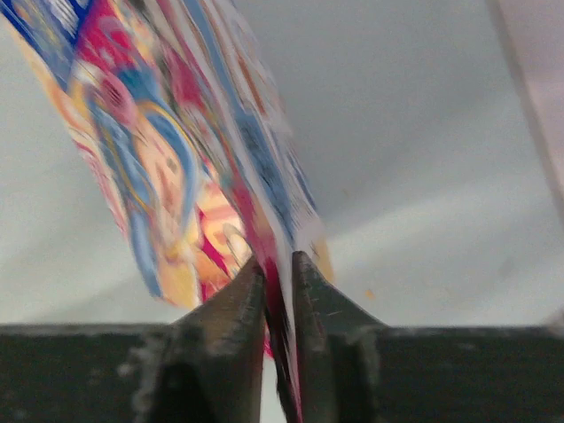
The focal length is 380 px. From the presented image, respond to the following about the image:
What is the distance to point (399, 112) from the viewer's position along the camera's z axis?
17.75 inches

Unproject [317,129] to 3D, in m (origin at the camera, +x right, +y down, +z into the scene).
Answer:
(0.040, -0.093, 0.431)

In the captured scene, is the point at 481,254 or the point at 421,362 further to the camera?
the point at 481,254

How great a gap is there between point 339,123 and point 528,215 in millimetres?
285

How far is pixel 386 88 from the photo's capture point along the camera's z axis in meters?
0.446

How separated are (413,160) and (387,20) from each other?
0.164m

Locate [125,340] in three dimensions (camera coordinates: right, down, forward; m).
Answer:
(-0.014, 0.011, 0.034)

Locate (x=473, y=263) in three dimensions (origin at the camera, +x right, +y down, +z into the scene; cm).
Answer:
(24.4, 6.6, 48.4)

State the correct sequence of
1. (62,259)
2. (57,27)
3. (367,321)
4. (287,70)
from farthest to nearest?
(287,70) > (62,259) > (57,27) > (367,321)

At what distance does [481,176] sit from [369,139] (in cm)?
15.7

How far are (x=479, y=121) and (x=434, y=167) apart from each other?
0.085 m

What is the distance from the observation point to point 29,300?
0.382m

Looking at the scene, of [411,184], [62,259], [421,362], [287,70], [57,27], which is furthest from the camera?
[411,184]

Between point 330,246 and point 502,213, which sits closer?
point 330,246

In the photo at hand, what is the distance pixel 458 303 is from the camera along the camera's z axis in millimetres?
482

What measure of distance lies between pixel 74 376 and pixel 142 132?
0.185 meters

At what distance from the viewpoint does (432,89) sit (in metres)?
0.458

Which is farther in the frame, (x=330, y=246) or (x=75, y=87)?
(x=330, y=246)

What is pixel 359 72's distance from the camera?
438 mm

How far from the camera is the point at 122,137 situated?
0.218 metres

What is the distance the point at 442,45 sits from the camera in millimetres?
458

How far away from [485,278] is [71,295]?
48.9 centimetres

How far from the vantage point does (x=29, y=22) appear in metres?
0.236
